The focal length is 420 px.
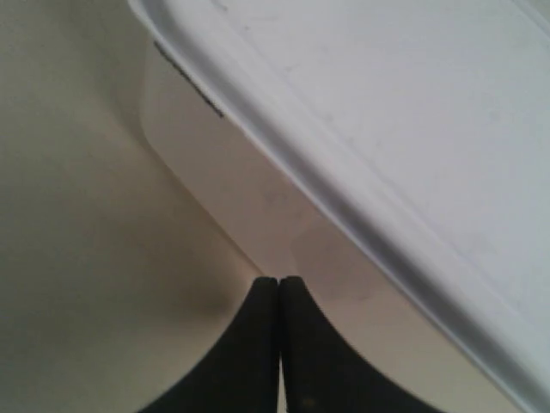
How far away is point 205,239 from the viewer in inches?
6.08

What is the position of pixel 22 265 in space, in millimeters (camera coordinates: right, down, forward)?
(-76, 23, 129)

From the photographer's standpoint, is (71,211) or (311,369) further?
(71,211)

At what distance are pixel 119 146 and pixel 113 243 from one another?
0.037 m

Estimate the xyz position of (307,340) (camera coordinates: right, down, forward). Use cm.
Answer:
(0.7, 2.9, 8.3)

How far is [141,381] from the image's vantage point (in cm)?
12.8

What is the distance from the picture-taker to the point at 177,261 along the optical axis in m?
0.147

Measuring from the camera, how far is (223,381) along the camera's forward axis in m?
0.069

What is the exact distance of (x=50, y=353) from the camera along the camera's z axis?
122 mm

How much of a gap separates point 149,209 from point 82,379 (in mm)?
56

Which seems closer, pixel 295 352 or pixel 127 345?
pixel 295 352

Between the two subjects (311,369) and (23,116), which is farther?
(23,116)

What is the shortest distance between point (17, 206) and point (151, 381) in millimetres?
69

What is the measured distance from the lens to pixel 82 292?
13.2 centimetres

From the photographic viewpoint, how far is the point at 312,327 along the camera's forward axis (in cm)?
8.8

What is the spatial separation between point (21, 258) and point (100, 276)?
23 mm

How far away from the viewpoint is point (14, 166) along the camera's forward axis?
0.140 m
